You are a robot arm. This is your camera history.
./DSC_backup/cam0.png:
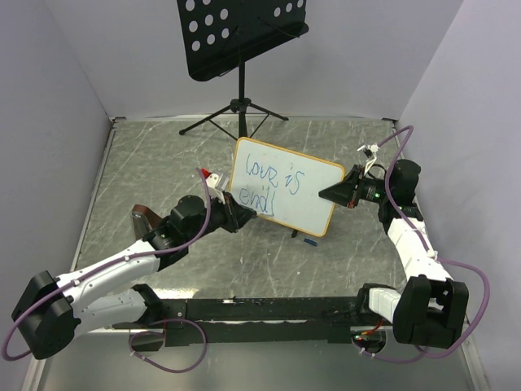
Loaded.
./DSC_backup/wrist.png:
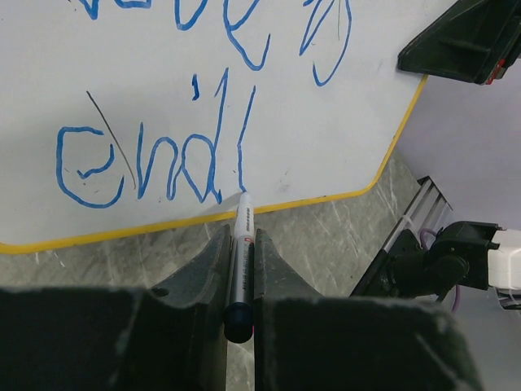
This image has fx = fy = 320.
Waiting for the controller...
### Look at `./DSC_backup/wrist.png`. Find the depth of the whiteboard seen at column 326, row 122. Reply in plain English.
8.4 inches.

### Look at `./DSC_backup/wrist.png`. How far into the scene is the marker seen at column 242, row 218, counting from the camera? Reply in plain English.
The camera is 6.6 inches from the marker seen at column 242, row 218.

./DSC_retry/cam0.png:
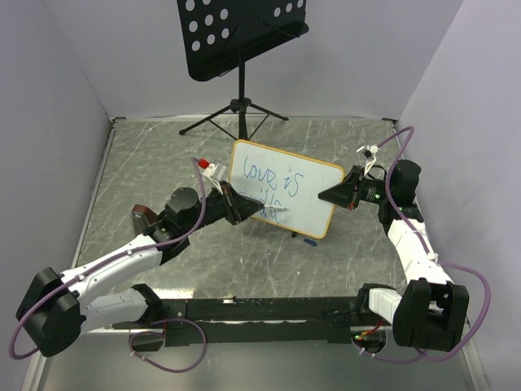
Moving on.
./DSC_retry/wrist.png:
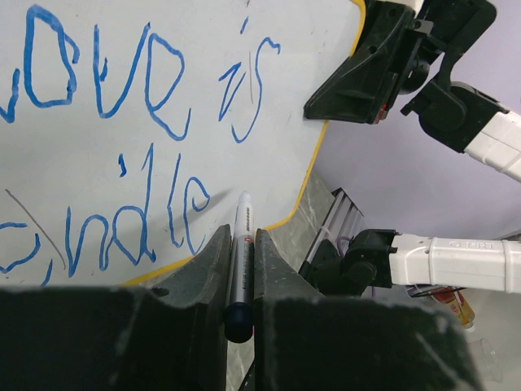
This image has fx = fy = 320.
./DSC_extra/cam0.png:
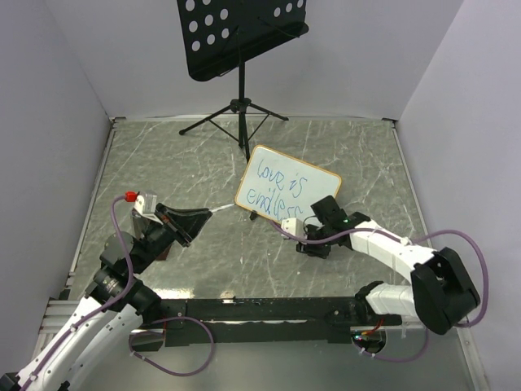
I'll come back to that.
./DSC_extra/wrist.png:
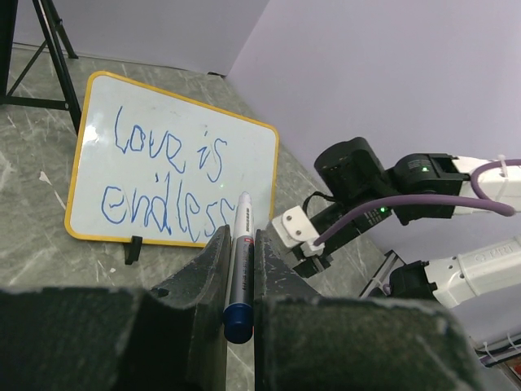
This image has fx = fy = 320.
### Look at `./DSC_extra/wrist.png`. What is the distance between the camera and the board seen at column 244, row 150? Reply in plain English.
I'd say 20.4 inches.

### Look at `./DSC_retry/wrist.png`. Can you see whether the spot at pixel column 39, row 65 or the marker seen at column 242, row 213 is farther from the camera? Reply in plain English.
That's the marker seen at column 242, row 213.

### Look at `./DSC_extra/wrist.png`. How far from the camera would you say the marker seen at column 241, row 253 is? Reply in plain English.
5.0 inches from the camera.

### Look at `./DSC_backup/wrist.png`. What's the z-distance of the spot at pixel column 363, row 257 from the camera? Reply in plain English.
Around 19.1 inches.

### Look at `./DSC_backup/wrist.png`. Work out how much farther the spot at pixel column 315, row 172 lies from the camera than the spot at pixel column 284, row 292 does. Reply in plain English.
Close to 6.3 inches.

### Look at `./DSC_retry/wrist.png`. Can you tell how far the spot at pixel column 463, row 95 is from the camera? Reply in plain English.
It's about 13.0 inches away.

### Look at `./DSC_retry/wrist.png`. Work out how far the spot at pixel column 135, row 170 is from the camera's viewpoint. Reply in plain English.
Maybe 6.8 inches.

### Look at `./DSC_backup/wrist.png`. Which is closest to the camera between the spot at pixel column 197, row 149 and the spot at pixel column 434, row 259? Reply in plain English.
The spot at pixel column 197, row 149 is closer to the camera.

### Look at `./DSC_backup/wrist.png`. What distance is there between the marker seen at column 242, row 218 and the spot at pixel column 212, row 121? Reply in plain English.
Just about 2.1 inches.

